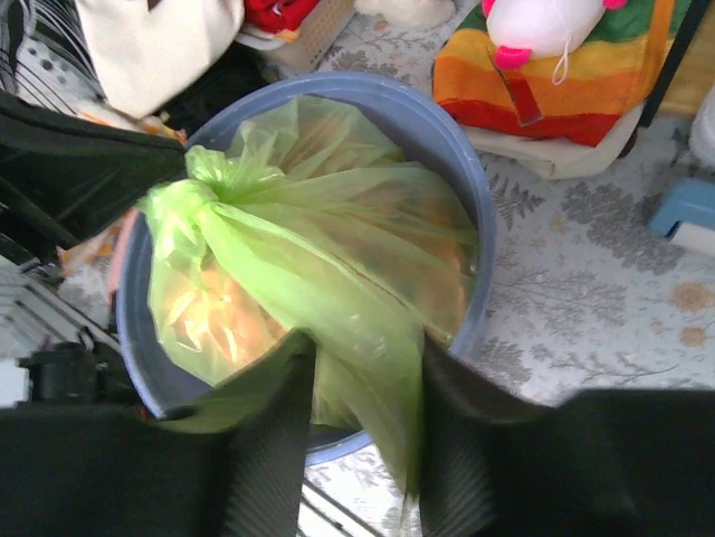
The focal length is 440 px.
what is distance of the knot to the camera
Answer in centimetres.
21
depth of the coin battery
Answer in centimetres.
can't see any coin battery
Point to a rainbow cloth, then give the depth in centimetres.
(547, 91), 47cm
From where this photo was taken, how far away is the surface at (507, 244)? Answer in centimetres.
49
